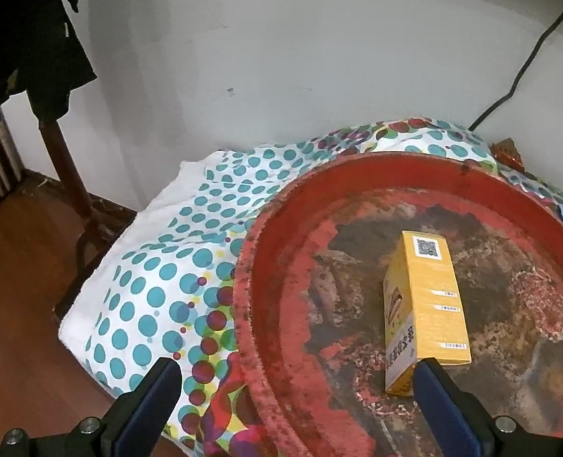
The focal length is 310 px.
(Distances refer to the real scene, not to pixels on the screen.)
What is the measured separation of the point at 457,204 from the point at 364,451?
0.833ft

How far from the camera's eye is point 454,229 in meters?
0.25

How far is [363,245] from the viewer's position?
0.780 ft

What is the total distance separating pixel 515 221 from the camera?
0.848 ft

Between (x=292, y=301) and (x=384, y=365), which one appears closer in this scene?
(x=384, y=365)

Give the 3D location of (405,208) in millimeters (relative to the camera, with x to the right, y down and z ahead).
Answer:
(117, -21, 274)

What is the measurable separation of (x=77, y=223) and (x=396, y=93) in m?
1.42

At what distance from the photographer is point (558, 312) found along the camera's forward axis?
18.0cm

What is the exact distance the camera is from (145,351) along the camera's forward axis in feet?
0.98

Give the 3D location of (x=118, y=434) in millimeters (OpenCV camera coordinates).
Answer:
(-43, 50, 57)

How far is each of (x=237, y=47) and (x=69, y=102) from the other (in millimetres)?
808

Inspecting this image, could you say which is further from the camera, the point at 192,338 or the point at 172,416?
the point at 192,338

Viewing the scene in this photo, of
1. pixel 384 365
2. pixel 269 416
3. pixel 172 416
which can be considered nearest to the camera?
pixel 269 416

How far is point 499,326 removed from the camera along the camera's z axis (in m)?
0.18

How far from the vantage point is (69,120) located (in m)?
0.95

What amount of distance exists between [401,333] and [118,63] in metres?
0.88

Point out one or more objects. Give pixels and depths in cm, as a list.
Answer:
- yellow box (428,312): 13.3 cm

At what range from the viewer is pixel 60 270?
1039 mm
